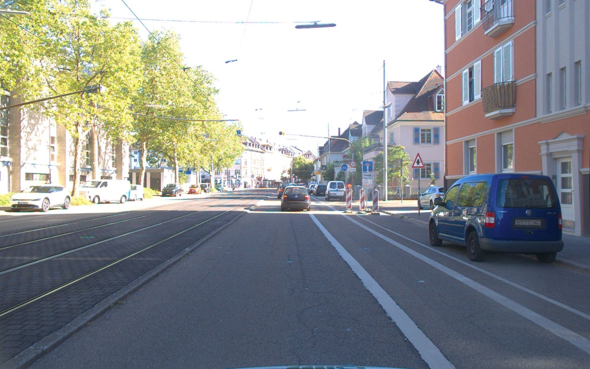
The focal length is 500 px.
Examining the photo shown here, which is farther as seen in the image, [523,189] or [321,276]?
[523,189]

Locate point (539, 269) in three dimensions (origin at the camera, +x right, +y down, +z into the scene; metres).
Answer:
(4.54, 1.59, 9.39)

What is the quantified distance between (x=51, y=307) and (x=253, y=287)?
9.09 feet

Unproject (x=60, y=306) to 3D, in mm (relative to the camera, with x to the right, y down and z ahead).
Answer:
(-2840, 1408, 5879)

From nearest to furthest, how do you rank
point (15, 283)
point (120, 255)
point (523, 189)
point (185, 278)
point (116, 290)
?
point (116, 290) < point (15, 283) < point (185, 278) < point (120, 255) < point (523, 189)

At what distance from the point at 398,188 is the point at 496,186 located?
28.8m

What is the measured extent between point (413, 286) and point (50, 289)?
5.17m

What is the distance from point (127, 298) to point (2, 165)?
114 feet

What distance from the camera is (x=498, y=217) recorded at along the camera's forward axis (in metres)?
9.66

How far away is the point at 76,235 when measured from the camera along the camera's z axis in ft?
44.7

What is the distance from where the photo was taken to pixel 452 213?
39.3ft

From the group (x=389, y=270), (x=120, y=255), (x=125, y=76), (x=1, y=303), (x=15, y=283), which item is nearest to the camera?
(x=1, y=303)

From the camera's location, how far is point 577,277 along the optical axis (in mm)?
8663

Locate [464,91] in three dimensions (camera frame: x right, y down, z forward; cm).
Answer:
(773, -401, 2327)

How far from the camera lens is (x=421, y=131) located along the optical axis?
46617mm

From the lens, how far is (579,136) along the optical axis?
14.0 metres

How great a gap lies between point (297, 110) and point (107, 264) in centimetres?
3523

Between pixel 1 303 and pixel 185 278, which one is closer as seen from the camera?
pixel 1 303

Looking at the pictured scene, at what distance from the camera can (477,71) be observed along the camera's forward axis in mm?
21580

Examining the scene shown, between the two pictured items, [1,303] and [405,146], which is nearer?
[1,303]

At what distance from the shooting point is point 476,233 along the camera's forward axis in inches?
414

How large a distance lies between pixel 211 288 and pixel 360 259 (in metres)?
3.91

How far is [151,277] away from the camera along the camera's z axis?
7.80m
